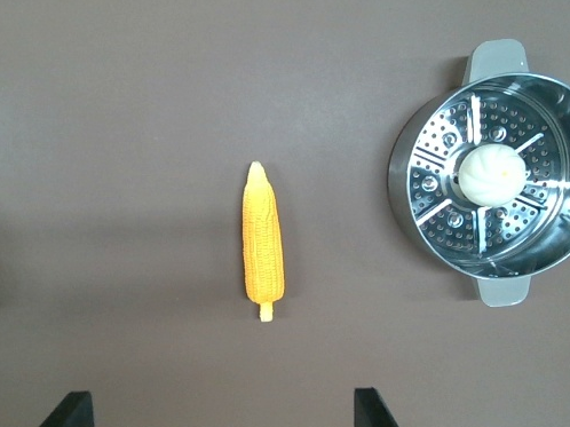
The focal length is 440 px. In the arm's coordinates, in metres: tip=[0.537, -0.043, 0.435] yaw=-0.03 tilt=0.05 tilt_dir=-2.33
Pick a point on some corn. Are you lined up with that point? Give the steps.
Corn: pixel (260, 222)
Spot straight below the gripper: (253, 235)
Gap right in the picture ≈ 0.008 m
Gap up in the picture ≈ 0.017 m
Picture right, in the arm's axes = (cos(yaw), sin(yaw)) = (cos(-0.03), sin(-0.03)) = (1.000, -0.030)
Picture up, in the arm's axes = (-sin(yaw), cos(yaw)) = (0.030, 1.000)
Move = gap right * picture right + gap up * picture up = 0.008 * (1.000, -0.030) + 0.017 * (0.030, 1.000) = (0.009, 0.017) m
Target = tip + move = (0.537, -0.043) + (0.009, 0.017) = (0.546, -0.026) m
Length of the move = sqrt(0.009^2 + 0.017^2) = 0.019 m
Lined up (within 0.02 m)? 0.019 < 0.02, so yes
